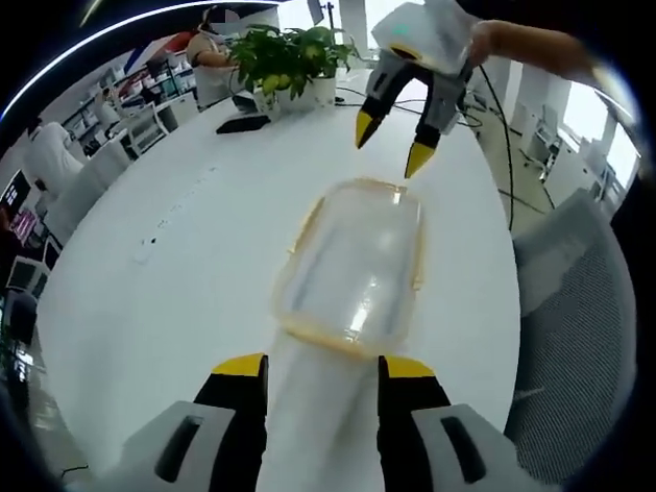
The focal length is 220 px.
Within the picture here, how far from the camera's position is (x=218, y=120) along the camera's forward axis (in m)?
0.665

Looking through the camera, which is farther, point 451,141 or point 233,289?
point 451,141

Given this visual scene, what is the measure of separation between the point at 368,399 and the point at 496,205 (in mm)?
388

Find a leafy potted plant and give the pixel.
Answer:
(291, 58)

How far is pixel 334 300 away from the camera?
23.3cm

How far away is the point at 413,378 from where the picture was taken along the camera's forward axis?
0.258 feet

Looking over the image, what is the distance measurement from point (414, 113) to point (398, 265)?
602 mm

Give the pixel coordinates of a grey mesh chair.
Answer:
(578, 310)

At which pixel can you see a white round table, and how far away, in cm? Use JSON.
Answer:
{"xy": [202, 259], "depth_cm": 27.5}

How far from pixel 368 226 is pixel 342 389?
0.668 feet

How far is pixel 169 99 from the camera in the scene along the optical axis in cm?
241.3

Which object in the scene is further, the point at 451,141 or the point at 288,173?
the point at 451,141

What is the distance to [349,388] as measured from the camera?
0.577ft

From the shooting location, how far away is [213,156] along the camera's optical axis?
46.3 centimetres

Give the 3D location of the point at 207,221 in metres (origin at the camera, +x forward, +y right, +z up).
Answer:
(0.319, -0.196, 0.041)

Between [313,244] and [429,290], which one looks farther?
[313,244]

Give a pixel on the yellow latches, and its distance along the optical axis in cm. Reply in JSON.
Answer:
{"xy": [416, 278], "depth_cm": 24.1}

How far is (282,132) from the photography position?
0.501m

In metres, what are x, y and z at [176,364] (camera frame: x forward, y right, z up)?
(0.185, -0.176, -0.136)

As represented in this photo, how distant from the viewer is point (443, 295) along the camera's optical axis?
0.749 ft

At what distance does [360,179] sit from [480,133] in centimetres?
349.1

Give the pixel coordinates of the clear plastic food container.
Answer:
(355, 263)
